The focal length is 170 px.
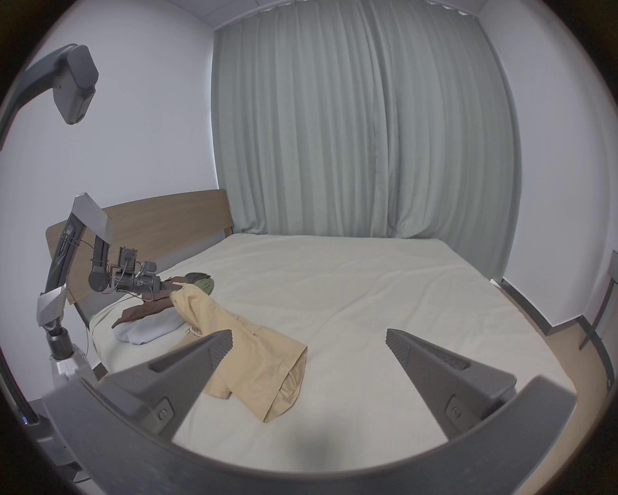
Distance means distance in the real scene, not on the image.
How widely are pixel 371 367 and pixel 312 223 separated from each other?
125.3 centimetres

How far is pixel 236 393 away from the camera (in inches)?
10.65

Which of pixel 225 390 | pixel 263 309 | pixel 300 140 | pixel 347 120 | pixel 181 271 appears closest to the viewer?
pixel 225 390

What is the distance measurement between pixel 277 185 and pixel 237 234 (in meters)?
0.645

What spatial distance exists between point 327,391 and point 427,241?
4.329ft

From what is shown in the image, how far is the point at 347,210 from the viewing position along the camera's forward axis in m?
1.374

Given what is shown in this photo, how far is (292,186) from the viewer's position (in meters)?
1.391

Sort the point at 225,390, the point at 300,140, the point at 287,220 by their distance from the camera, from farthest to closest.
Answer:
the point at 287,220 → the point at 300,140 → the point at 225,390

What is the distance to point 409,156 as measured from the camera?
1.041 metres

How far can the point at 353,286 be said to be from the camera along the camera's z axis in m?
0.693

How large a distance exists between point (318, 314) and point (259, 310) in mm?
221

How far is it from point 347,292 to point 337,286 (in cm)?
5.9

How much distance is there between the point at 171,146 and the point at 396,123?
1757 millimetres

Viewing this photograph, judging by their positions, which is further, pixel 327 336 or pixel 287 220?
pixel 287 220

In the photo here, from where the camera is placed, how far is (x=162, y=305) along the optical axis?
51.8 cm

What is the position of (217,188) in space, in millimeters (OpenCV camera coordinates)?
(-935, -614, 1528)

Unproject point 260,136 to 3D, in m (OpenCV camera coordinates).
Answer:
(-0.423, -0.976, 1.263)

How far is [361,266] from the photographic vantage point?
2.854ft

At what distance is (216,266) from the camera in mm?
948

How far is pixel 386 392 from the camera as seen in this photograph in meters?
0.275

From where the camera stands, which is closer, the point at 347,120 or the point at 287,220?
the point at 347,120

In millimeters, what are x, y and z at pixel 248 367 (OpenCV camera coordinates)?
(-137, 272, 320)

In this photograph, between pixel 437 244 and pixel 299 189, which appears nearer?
pixel 437 244
